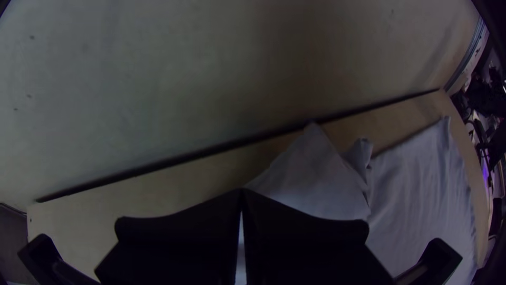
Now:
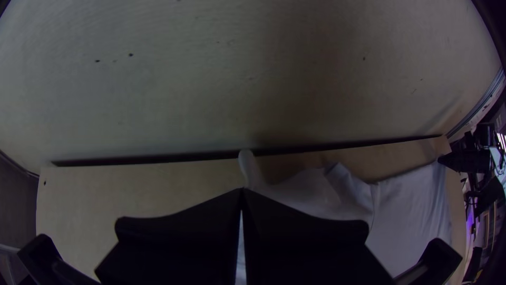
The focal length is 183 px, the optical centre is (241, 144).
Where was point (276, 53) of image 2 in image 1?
[136, 35]
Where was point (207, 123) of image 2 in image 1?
[122, 137]
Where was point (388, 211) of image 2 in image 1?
[390, 194]
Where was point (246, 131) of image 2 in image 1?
[168, 134]
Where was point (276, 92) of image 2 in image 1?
[170, 80]
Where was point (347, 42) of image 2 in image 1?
out of view
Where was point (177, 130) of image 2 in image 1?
[102, 150]
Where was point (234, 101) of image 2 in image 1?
[130, 106]
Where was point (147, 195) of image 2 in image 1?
[96, 219]
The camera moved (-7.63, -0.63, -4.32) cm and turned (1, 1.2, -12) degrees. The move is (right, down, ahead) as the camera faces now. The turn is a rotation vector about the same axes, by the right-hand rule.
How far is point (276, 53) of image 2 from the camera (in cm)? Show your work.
Match in image 1: (136, 35)
Lens distortion: too large to triangulate
Depth by eye ≈ 12.4 cm
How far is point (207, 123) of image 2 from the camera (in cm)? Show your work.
Match in image 1: (122, 137)
Lens distortion: too large to triangulate
Depth by eye ≈ 18.8 cm
